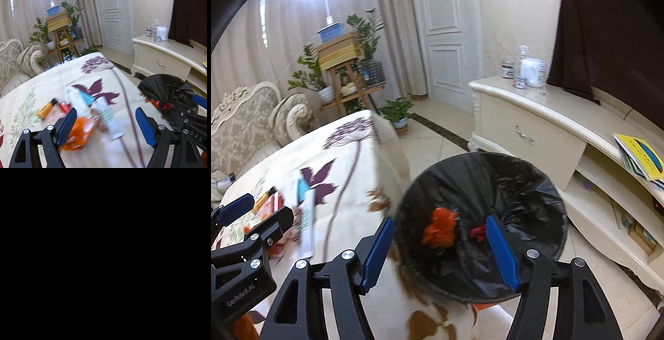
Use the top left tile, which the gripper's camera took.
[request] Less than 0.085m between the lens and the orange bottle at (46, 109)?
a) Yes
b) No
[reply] b
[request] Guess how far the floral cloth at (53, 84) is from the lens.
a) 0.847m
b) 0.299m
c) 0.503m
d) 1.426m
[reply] b
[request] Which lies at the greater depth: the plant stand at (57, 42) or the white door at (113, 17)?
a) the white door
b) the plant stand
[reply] a
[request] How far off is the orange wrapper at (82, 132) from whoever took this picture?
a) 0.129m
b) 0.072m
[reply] a
